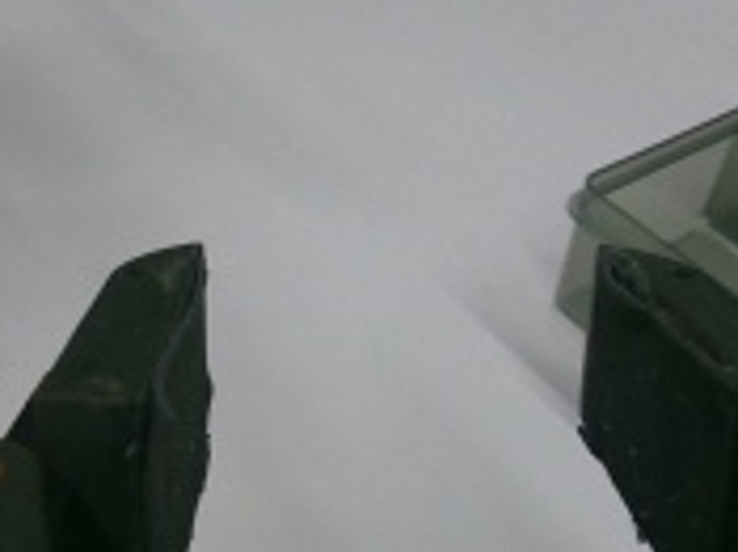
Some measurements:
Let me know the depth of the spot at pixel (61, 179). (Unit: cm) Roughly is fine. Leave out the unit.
27

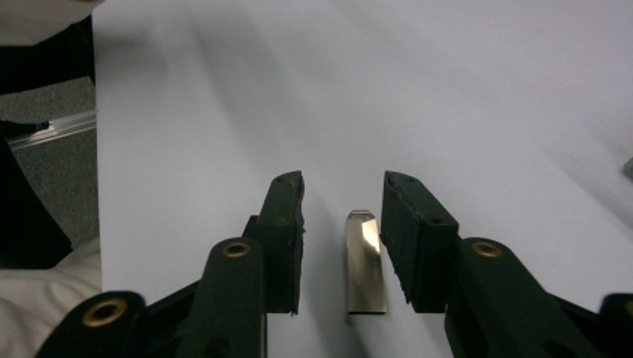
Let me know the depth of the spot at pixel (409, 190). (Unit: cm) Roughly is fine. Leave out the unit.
8

